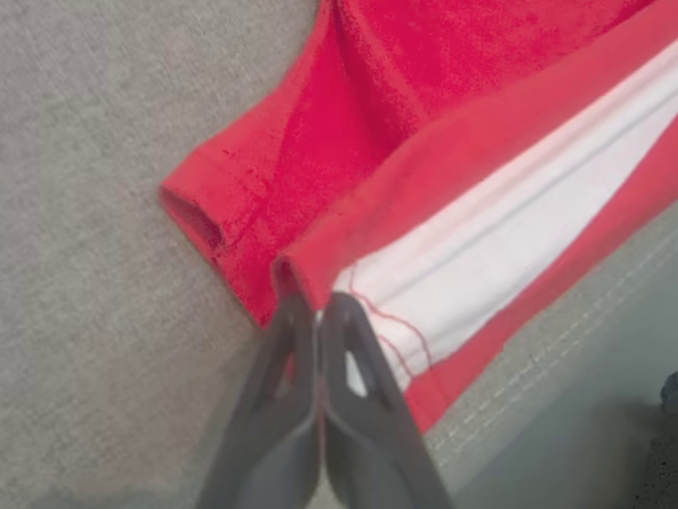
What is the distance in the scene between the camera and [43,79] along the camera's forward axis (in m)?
0.15

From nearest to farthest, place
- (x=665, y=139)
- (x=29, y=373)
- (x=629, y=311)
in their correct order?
1. (x=29, y=373)
2. (x=665, y=139)
3. (x=629, y=311)

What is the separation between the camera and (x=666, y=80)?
0.18 m

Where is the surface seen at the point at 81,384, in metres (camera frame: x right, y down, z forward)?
(-0.058, 0.029, 0.149)

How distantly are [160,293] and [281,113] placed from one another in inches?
2.16

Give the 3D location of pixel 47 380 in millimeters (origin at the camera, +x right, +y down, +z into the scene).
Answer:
(-65, 28, 146)

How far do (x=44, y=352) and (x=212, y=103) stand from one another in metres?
0.07

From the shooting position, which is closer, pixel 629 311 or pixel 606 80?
pixel 606 80

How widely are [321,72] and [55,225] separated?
79 mm

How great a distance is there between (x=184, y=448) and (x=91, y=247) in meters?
0.05

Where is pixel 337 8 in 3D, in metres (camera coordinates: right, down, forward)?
(-0.001, -0.069, 0.182)

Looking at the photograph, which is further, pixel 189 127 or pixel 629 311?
pixel 629 311

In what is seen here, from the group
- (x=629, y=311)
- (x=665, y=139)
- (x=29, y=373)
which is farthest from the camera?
(x=629, y=311)

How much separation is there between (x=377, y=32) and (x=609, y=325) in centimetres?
12.3

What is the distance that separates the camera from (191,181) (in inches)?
6.20

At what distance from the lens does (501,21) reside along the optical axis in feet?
0.66

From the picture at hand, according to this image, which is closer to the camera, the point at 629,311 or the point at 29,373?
the point at 29,373

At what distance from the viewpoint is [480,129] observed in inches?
6.30

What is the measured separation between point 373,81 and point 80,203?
8.2cm

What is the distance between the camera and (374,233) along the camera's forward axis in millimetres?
136

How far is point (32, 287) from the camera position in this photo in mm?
147

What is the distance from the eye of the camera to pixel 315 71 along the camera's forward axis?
17.7 centimetres

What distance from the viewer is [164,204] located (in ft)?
0.53
